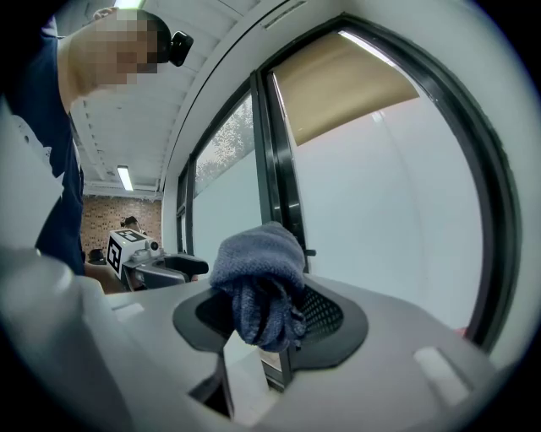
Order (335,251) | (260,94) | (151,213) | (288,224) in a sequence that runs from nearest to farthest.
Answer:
(335,251) < (288,224) < (260,94) < (151,213)

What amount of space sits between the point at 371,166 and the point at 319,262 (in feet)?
1.307

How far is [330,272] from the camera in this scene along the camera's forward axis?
0.433m

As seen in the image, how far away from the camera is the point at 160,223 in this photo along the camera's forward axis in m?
2.762

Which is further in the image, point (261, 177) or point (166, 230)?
point (166, 230)

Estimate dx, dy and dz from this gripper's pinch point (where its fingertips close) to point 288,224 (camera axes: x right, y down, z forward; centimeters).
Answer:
(8.6, 0.2, 43.7)

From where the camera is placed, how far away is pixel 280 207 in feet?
1.808

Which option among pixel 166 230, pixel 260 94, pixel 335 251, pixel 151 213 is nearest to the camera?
pixel 335 251

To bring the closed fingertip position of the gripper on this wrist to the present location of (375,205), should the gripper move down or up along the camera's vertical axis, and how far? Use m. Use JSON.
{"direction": "up", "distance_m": 0.074}

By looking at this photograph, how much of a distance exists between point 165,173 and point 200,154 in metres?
1.357

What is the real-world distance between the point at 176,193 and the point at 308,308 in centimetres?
300.9

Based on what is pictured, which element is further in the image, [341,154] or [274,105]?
[274,105]

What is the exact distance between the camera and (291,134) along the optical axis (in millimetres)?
558

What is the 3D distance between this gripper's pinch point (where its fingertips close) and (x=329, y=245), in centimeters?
41.7

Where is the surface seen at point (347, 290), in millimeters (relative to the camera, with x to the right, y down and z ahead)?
(49, 51, 67)

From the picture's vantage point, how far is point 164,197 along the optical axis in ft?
7.032

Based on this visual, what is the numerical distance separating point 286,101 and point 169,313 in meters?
0.840

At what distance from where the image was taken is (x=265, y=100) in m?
0.669

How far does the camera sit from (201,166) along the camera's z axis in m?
1.509

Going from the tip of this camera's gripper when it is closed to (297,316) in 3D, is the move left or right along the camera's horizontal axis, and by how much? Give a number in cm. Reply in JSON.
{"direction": "right", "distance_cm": 2.7}

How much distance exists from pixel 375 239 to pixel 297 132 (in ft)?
1.760

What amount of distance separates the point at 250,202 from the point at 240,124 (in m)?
0.714

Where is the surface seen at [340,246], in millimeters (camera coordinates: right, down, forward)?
(252, 126, 418)

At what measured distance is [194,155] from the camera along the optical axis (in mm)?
1779

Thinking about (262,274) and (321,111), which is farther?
(321,111)

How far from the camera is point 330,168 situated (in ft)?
1.451

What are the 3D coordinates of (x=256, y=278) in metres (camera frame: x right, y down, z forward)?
(-0.009, 0.042, 0.075)
